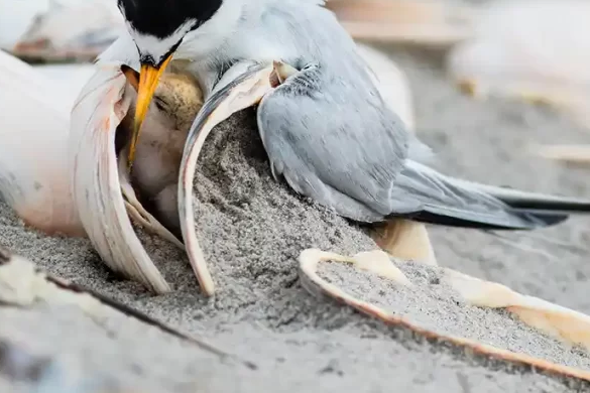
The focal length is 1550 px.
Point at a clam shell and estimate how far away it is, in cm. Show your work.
Position in the image: (110, 179)
Endpoints: (92, 77), (132, 278)
Size in pixels = sqrt((132 - 92)**2 + (278 - 77)**2) = 205 px
Real size ~ 5.8 cm
Depth = focal length * real size / size in pixels = 1550 * 5.8 / 205 = 43.9 cm
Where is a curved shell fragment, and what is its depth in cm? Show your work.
Position in the image: (191, 154)
Endpoints: (203, 291), (249, 68)
Size in pixels = sqrt((249 - 203)**2 + (291 - 68)**2) = 228 px
Real size ~ 6.4 cm
Depth = focal length * real size / size in pixels = 1550 * 6.4 / 228 = 43.5 cm
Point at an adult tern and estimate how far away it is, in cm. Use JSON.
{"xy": [310, 91], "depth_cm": 46.2}
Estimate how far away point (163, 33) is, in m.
0.448
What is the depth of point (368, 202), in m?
0.471
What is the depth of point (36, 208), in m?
0.472
